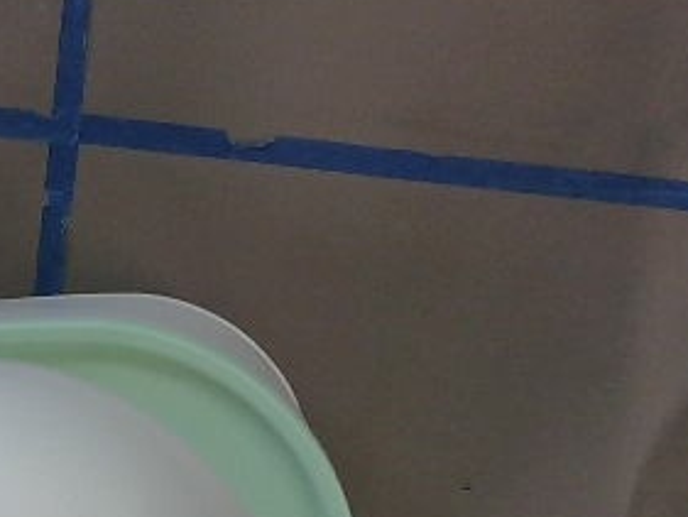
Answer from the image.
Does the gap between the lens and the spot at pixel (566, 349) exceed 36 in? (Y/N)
N.
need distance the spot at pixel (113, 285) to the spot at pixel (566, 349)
Around 6.3 in, point to point.
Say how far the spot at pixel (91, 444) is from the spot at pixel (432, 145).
Roughly 9.3 in.
